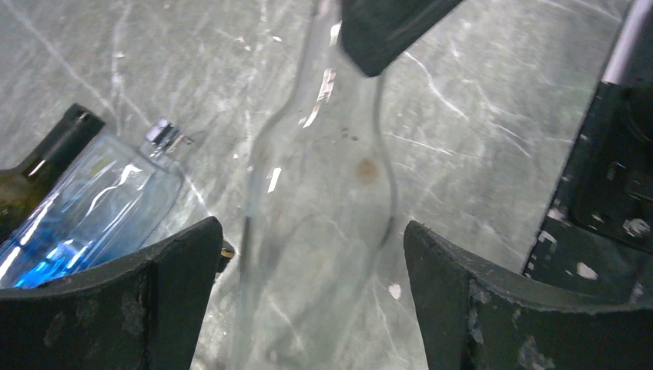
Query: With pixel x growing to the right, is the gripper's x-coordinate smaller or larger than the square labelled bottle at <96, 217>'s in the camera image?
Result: larger
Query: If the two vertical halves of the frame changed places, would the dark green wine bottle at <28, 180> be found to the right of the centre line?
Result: yes
